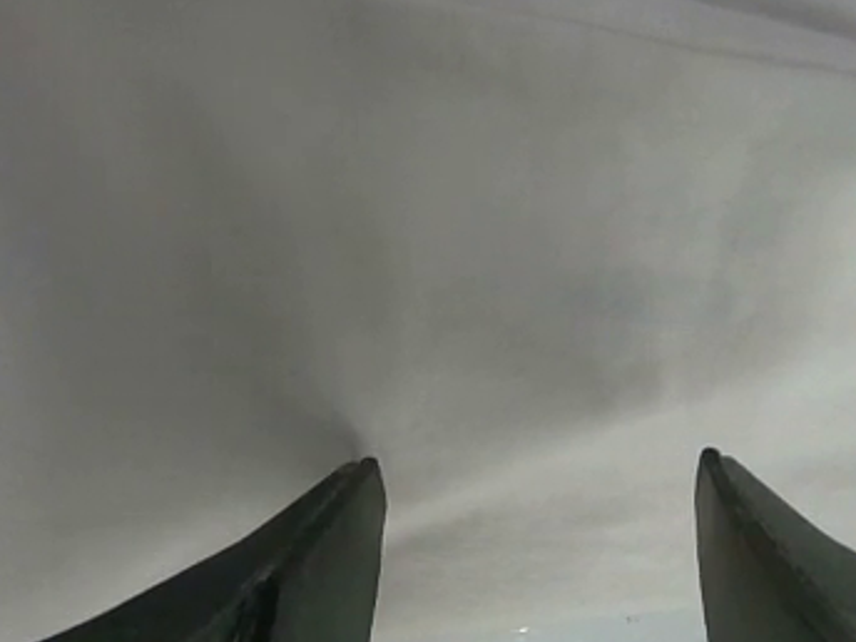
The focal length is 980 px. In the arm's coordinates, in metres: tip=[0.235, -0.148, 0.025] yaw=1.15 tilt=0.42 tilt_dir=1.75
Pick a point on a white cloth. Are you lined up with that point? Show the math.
White cloth: pixel (162, 195)
Going straight down, the gripper lands at: (503, 425)
Offset right in the picture ≈ -0.042 m
Offset up in the picture ≈ 0.051 m
Picture right, in the arm's axes = (cos(yaw), sin(yaw)) = (cos(1.15), sin(1.15)) = (0.408, 0.913)
Picture up, in the arm's axes = (-sin(yaw), cos(yaw)) = (-0.913, 0.408)
Move = offset right * picture right + offset up * picture up = -0.042 * (0.408, 0.913) + 0.051 * (-0.913, 0.408) = (-0.064, -0.018) m
New position = tip + move = (0.235, -0.148) + (-0.064, -0.018) = (0.171, -0.166) m
Distance to move = sqrt((-0.064)^2 + (-0.018)^2) = 0.066 m
Lined up (within 0.02 m)? 0.066 >= 0.02, so no
